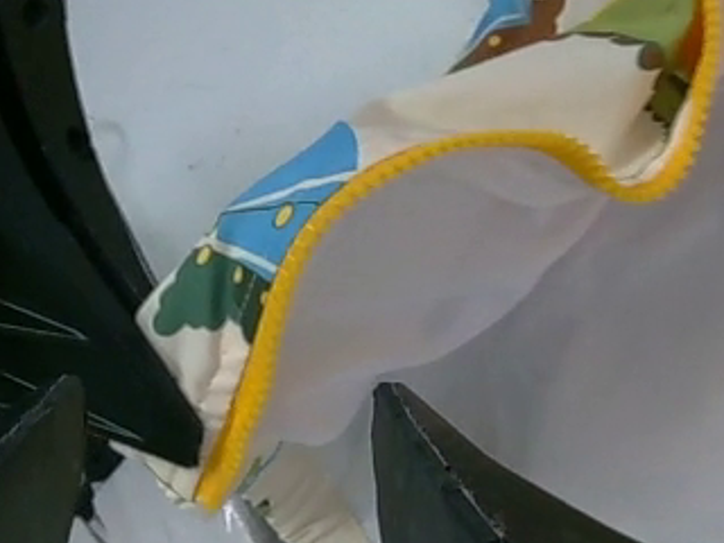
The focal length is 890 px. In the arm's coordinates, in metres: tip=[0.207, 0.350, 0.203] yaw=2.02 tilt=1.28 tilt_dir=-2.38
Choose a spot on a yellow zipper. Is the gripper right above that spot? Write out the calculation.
Yellow zipper: pixel (263, 376)
Where the gripper would land: (671, 457)
Gap right in the picture: about -0.023 m
Gap up in the picture: about 0.010 m
Picture right, in the arm's axes = (cos(yaw), sin(yaw)) = (cos(2.02), sin(2.02)) = (-0.434, 0.901)
Picture up, in the arm's axes = (-sin(yaw), cos(yaw)) = (-0.901, -0.434)
Move = gap right * picture right + gap up * picture up = -0.023 * (-0.434, 0.901) + 0.010 * (-0.901, -0.434) = (0.001, -0.025) m
Goal = tip + move = (0.207, 0.350) + (0.001, -0.025) = (0.208, 0.325) m
Distance to move = sqrt(0.001^2 + (-0.025)^2) = 0.025 m
Lined up (within 0.02 m)? 0.025 >= 0.02, so no
